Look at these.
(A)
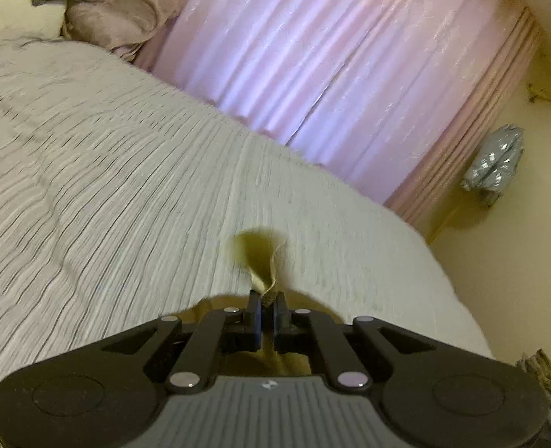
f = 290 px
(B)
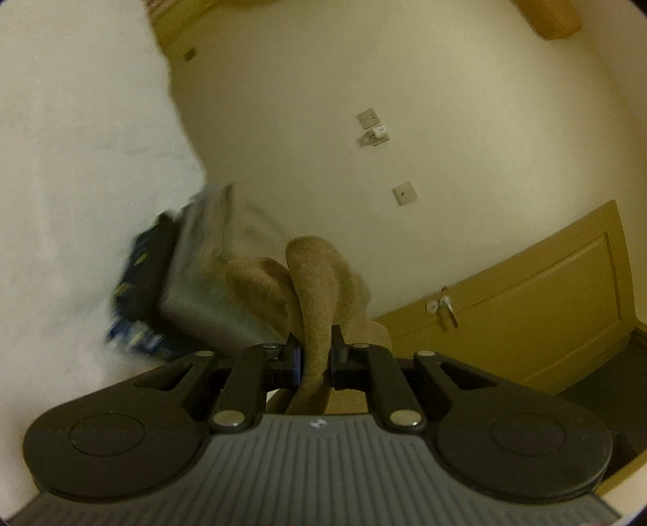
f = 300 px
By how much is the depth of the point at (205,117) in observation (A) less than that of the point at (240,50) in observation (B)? 0.426m
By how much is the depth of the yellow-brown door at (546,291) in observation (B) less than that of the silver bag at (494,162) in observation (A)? 0.458m
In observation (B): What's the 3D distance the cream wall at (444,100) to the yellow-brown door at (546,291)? 0.975m
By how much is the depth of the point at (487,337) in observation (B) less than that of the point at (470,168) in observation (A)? 0.476m
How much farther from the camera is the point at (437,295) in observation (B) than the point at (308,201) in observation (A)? 0.488m
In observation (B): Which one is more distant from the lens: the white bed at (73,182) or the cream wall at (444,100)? The cream wall
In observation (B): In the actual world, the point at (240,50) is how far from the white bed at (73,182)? 1.388m
